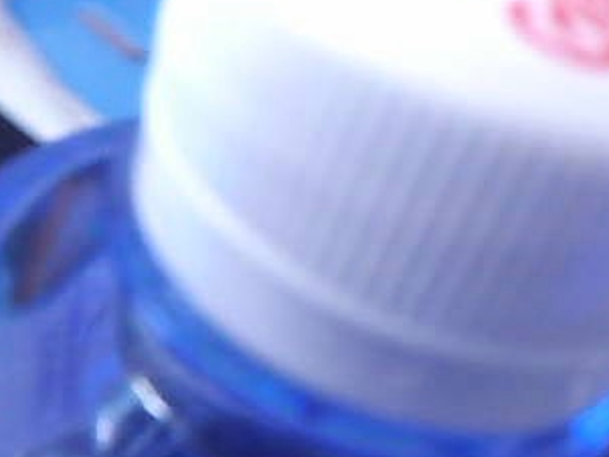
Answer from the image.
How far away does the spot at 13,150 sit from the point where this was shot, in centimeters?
33.1

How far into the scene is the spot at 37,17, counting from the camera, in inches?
15.2

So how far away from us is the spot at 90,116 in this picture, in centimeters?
37.5

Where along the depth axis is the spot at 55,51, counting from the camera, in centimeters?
38.3

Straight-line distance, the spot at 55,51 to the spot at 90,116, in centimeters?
3.3

